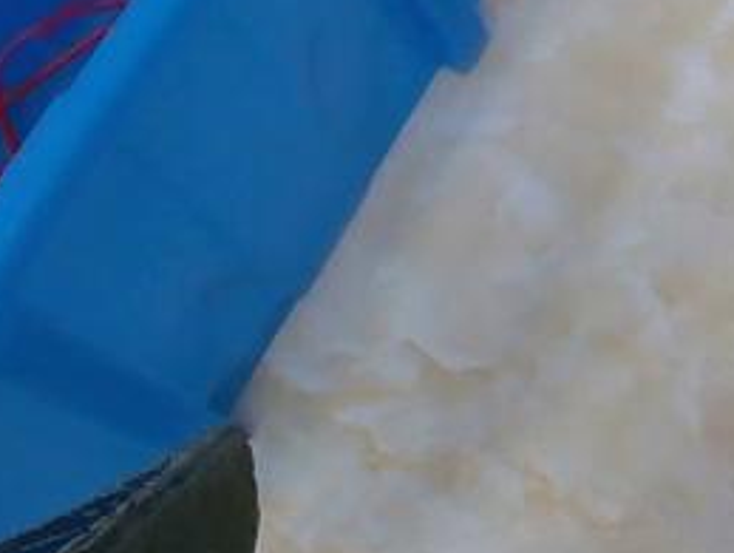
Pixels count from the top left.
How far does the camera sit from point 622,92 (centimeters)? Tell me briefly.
Estimated at 31.5 centimeters.
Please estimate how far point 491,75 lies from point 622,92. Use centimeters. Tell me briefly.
Around 4.1 centimeters.
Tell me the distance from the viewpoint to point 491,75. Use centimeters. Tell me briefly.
About 33.4 centimeters from the camera.
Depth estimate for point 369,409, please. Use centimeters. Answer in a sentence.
The depth is 30.6 centimeters.
